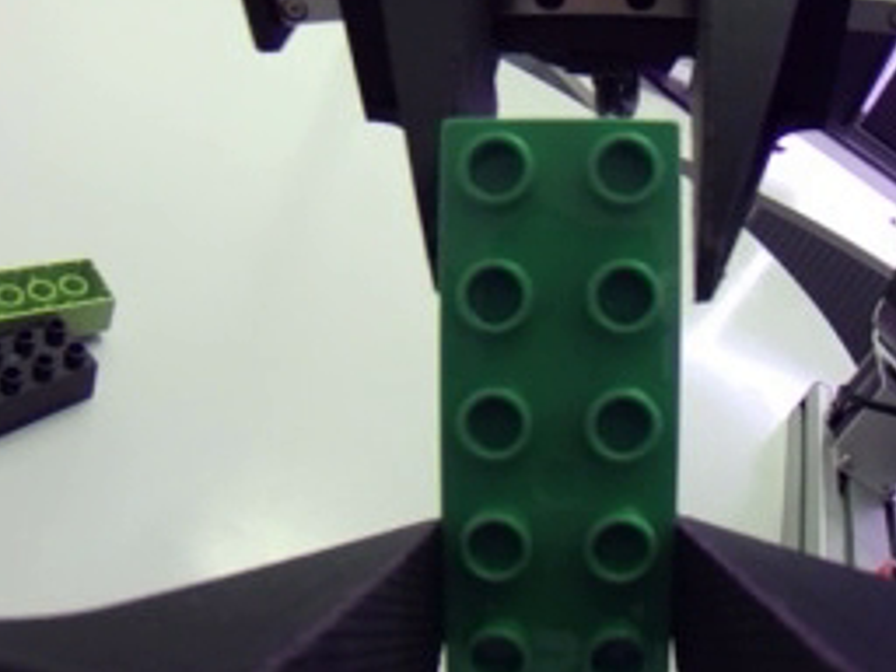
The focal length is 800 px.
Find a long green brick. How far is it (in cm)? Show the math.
Location: (561, 190)
Opposite edges: (442, 451), (677, 451)
Apparent size = 677 - 442 = 235 px
True size: about 3.2 cm
Distance from the camera = focal length * true size / apparent size = 800 * 3.2 / 235 = 10.9 cm
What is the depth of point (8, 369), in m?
0.25
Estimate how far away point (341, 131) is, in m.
0.62
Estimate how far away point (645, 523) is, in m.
0.10
